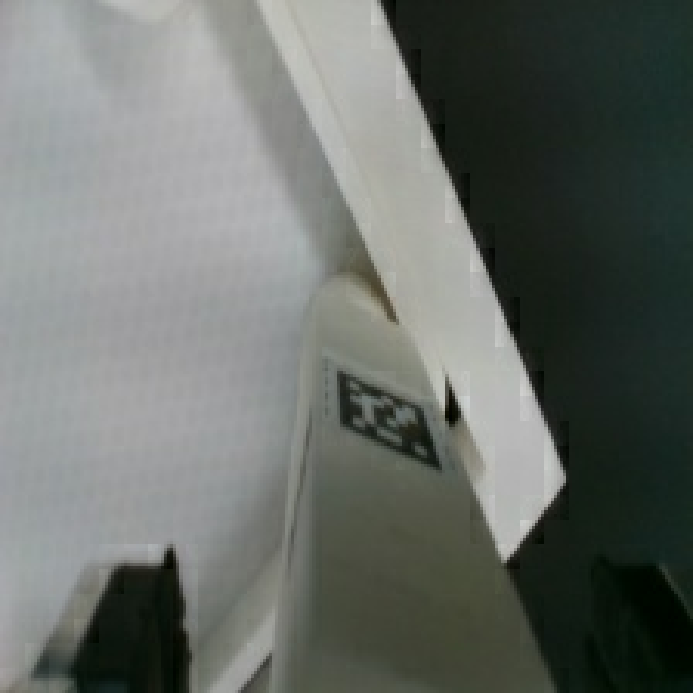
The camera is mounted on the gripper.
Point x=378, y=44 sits 13.6 centimetres from the camera.
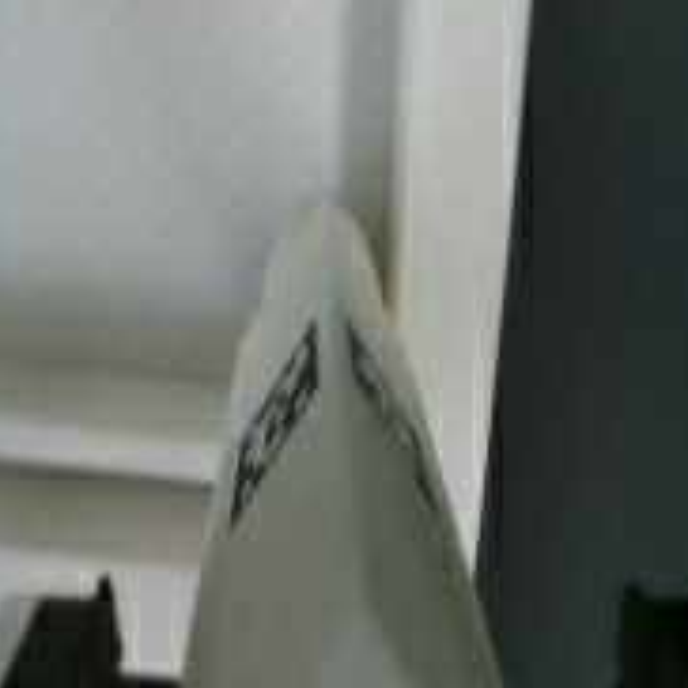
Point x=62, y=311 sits 17.8 centimetres from the camera.
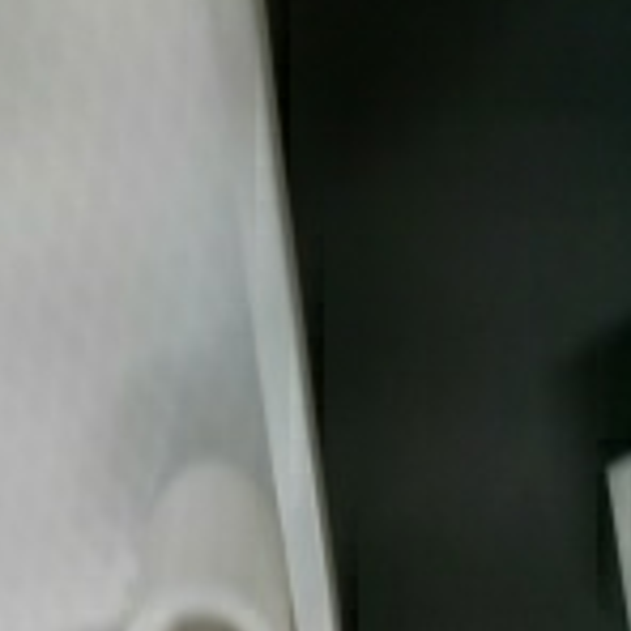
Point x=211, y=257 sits 13.2 centimetres from the camera.
